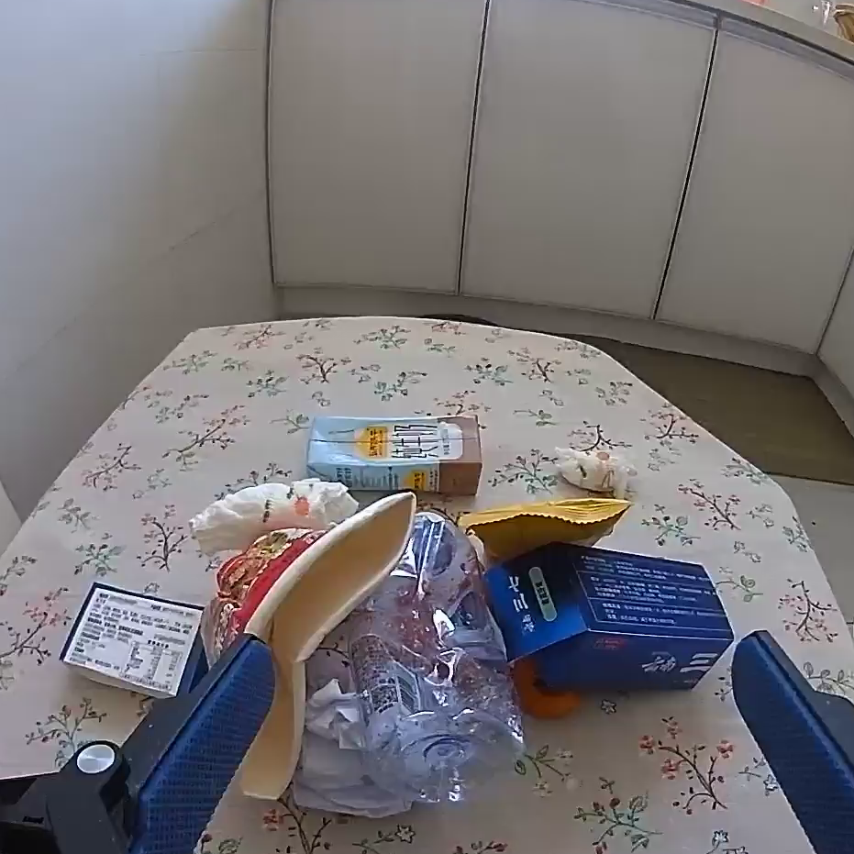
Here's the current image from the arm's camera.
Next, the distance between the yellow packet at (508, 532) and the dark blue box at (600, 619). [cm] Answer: 5.8 cm
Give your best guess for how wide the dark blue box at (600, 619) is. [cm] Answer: 7.1 cm
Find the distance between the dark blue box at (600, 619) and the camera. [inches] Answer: 9.7 in
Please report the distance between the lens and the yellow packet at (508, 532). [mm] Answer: 263 mm
